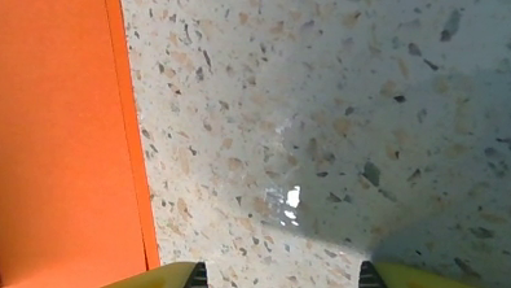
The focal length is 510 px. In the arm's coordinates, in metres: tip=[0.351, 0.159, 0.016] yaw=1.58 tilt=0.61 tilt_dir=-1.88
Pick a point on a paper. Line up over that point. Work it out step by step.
Paper: at (4, 95)
Going straight down, the gripper lands at: (309, 262)
Offset right in the image ~ -0.086 m
Offset up in the image ~ 0.024 m
Image right, in the arm's axes = (cos(yaw), sin(yaw)) = (cos(1.58), sin(1.58)) = (-0.009, 1.000)
Image up, in the arm's axes = (-sin(yaw), cos(yaw)) = (-1.000, -0.009)
Move = offset right * image right + offset up * image up = -0.086 * (-0.009, 1.000) + 0.024 * (-1.000, -0.009) = (-0.023, -0.086) m
New position = tip + move = (0.351, 0.159) + (-0.023, -0.086) = (0.328, 0.073) m
Distance to move = sqrt((-0.023)**2 + (-0.086)**2) = 0.089 m
Lined up before the move (within 0.02 m)? 0.089 >= 0.02, so no
